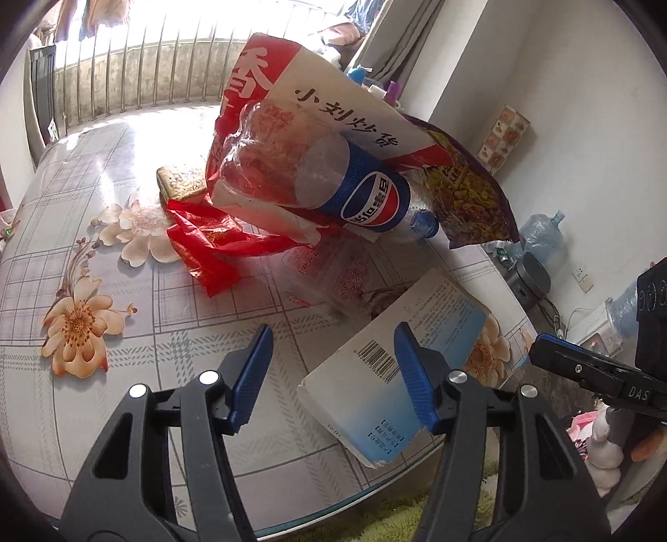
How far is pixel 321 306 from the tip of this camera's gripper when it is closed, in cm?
6.9

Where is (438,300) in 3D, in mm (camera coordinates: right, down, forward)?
(84, 28, 195)

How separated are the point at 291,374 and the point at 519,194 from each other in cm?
181.1

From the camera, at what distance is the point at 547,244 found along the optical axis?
1088 millimetres

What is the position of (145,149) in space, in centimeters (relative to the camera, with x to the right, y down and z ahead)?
(-26.9, -16.6, 26.2)

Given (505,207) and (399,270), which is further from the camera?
(399,270)

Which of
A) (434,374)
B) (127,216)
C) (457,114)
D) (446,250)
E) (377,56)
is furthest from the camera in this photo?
(457,114)

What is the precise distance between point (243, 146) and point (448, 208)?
20.1 cm

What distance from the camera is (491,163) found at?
4.304 feet

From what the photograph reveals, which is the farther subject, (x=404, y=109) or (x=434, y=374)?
(x=404, y=109)

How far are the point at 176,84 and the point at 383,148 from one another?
229.8 centimetres

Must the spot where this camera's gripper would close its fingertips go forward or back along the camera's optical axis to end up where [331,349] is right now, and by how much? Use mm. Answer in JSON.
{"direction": "forward", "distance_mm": 47}

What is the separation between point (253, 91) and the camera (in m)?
0.14

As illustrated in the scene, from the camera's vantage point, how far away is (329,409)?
12.3 centimetres

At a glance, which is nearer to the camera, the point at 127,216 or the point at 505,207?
the point at 505,207

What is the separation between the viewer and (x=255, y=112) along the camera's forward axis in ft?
0.41

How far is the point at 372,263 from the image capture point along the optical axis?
9.66 inches

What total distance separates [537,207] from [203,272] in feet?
5.96

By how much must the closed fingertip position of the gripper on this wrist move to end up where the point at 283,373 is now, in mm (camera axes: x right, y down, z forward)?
(-33, 36, 24)

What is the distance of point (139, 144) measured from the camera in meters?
0.27

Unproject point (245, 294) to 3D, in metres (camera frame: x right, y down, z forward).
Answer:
(-0.067, 0.022, 0.184)

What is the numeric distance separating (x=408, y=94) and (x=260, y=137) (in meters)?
1.54

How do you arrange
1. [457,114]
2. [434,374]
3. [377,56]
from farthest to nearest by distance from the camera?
1. [457,114]
2. [377,56]
3. [434,374]

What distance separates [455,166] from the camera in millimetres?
178

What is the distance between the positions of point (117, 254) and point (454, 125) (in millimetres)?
1677

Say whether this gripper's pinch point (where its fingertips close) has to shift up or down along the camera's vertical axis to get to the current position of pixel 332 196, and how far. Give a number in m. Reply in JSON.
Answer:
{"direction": "up", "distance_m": 0.081}

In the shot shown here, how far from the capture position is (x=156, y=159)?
25.4cm
